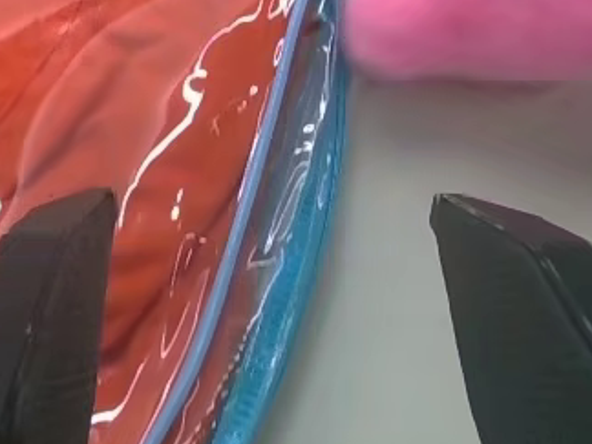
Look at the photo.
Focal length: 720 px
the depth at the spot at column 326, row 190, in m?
Around 0.190 metres
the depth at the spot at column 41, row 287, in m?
Around 0.068 metres
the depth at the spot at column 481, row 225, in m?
Around 0.091 metres
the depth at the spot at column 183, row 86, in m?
Around 0.187 metres
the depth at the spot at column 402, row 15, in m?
Around 0.174 metres
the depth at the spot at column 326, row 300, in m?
Around 0.190 metres
